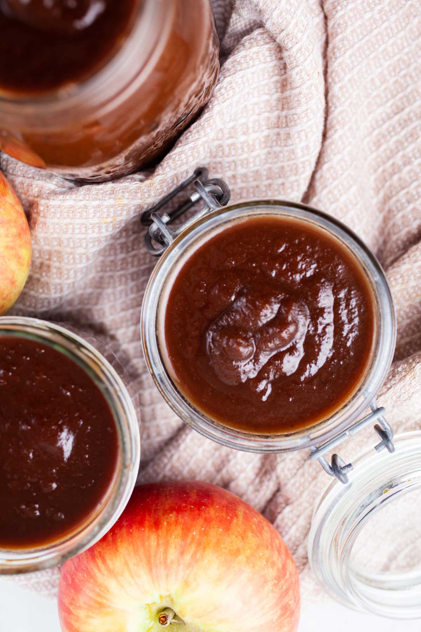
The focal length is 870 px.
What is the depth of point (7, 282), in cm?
29.4
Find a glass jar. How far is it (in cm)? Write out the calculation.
Location: (158, 306)
Endpoints: (153, 232), (367, 406)
Size in the image = sqrt((367 - 153)^2 + (406 - 232)^2) = 276 px
Physical size ≈ 9.2 cm
Distance = focal length * physical size / size in the image = 870 * 9.2 / 276 = 29.0 cm
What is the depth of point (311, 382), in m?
0.28
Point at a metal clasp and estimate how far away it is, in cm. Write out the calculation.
Location: (161, 222)
Endpoints: (144, 242), (220, 179)
Size in the image = sqrt((220 - 144)^2 + (242 - 179)^2) = 99 px
Physical size ≈ 3.4 cm
Distance = focal length * physical size / size in the image = 870 * 3.4 / 99 = 29.9 cm
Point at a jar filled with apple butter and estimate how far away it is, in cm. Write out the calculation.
Location: (267, 323)
Endpoints: (166, 197), (386, 450)
Size in the image = sqrt((386 - 166)^2 + (450 - 197)^2) = 335 px
Physical size ≈ 10.9 cm
Distance = focal length * physical size / size in the image = 870 * 10.9 / 335 = 28.3 cm
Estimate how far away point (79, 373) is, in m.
0.28
